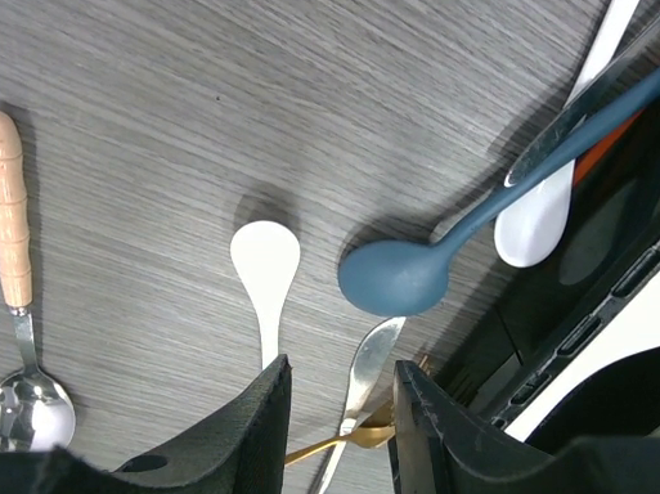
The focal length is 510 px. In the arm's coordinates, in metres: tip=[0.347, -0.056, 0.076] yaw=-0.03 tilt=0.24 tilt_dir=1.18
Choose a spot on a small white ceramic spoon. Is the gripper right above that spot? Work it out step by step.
Small white ceramic spoon: pixel (263, 245)
Going straight down, the gripper lands at: (333, 254)
Offset right in the image ≈ -0.026 m
Offset up in the image ≈ 0.012 m
Image right, in the arm's axes = (cos(yaw), sin(yaw)) = (cos(-0.03), sin(-0.03)) = (1.000, -0.030)
Image up, in the arm's axes = (-sin(yaw), cos(yaw)) = (0.030, 1.000)
Move = offset right × image right + offset up × image up = -0.026 × (1.000, -0.030) + 0.012 × (0.030, 1.000) = (-0.026, 0.013) m
Goal = tip + move = (0.347, -0.056) + (-0.026, 0.013) = (0.321, -0.043) m
Length of the move = √((-0.026)² + 0.013²) = 0.029 m
Lined up (within 0.02 m)? 0.029 ≥ 0.02, so no
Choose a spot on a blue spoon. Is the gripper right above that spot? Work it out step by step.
Blue spoon: pixel (389, 277)
Going straight down, the gripper lands at: (333, 254)
Offset right in the image ≈ 0.020 m
Offset up in the image ≈ -0.003 m
Image right, in the arm's axes = (cos(yaw), sin(yaw)) = (cos(-0.03), sin(-0.03)) = (1.000, -0.030)
Image up, in the arm's axes = (-sin(yaw), cos(yaw)) = (0.030, 1.000)
Move = offset right × image right + offset up × image up = 0.020 × (1.000, -0.030) + (-0.003) × (0.030, 1.000) = (0.020, -0.004) m
Goal = tip + move = (0.347, -0.056) + (0.020, -0.004) = (0.367, -0.060) m
Length of the move = √(0.020² + (-0.004)²) = 0.02040 m
Lined up (within 0.02 m)? 0.02040 ≥ 0.02, so no
